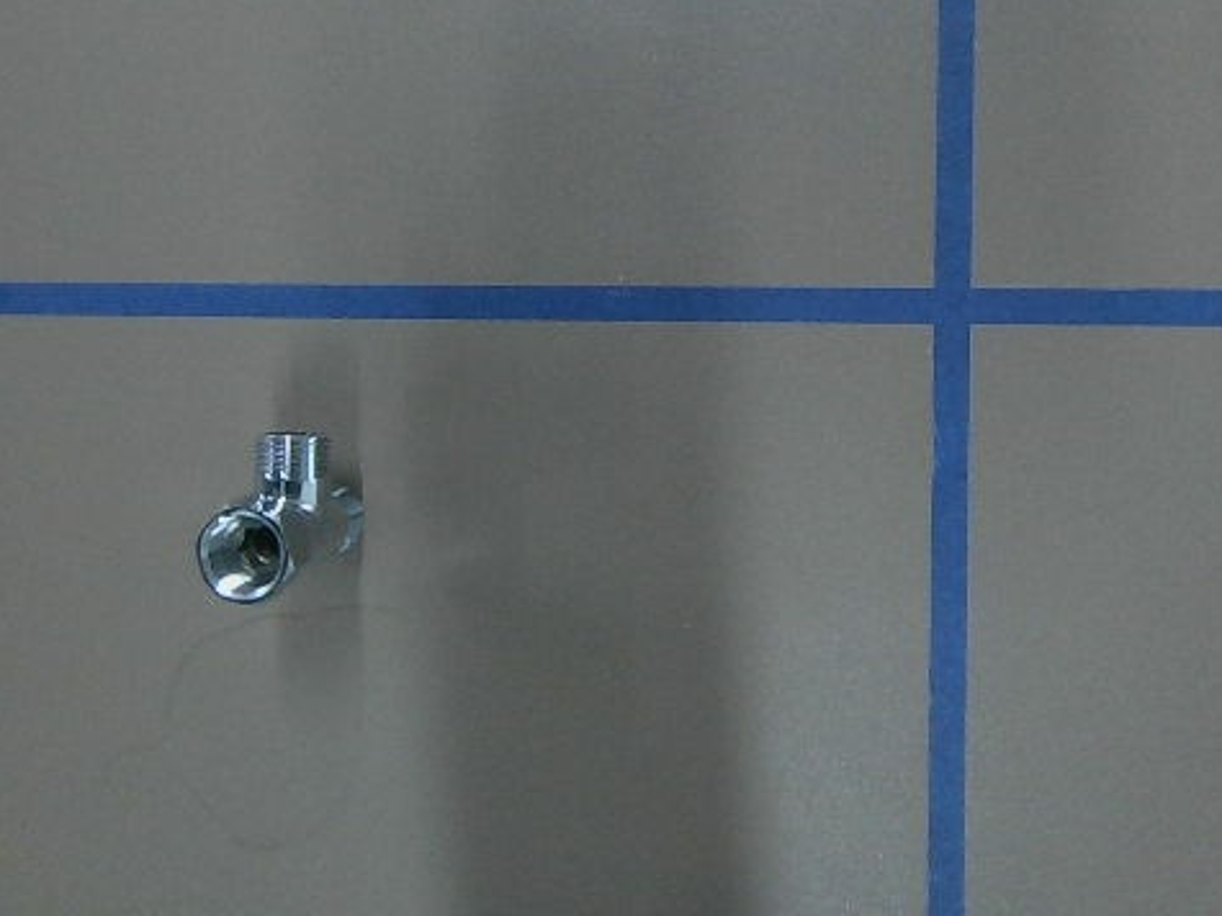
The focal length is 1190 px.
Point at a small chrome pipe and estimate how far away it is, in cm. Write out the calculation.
Position in the image: (304, 518)
Opposite edges: (199, 554), (329, 481)
Size in pixels = sqrt((329 - 199)**2 + (554 - 481)**2) = 149 px
Actual size ~ 3.9 cm
Distance from the camera = focal length * actual size / size in pixels = 1190 * 3.9 / 149 = 31.1 cm
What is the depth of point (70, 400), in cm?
36.3
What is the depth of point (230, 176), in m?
0.358
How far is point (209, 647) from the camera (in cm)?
35.8
